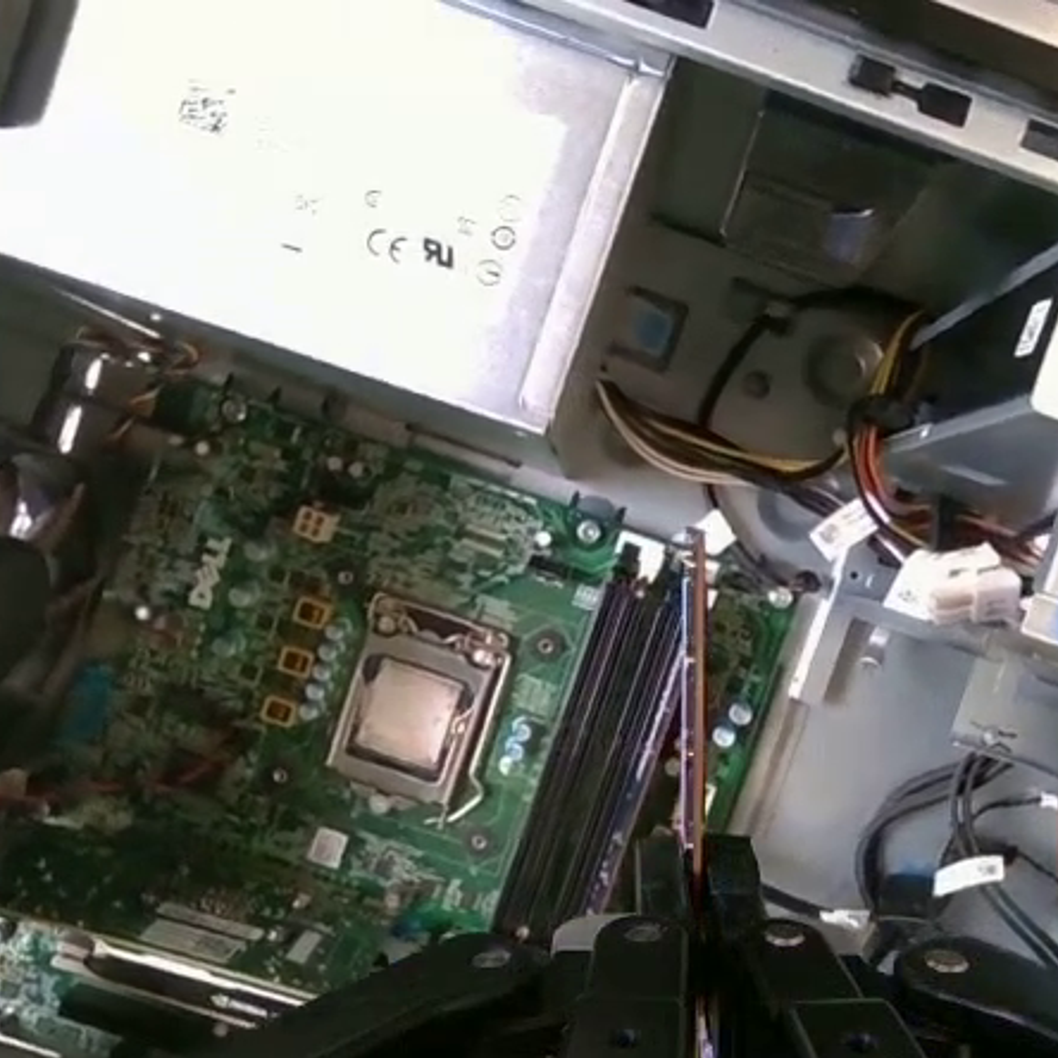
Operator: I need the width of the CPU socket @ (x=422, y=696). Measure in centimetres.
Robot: Roughly 5.0 centimetres.
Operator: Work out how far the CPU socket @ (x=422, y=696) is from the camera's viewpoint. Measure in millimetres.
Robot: Its depth is about 333 millimetres.
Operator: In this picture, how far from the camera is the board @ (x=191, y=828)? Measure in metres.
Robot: That's 0.338 metres.
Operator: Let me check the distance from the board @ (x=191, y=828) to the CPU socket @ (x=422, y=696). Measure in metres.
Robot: 0.098 metres or so.
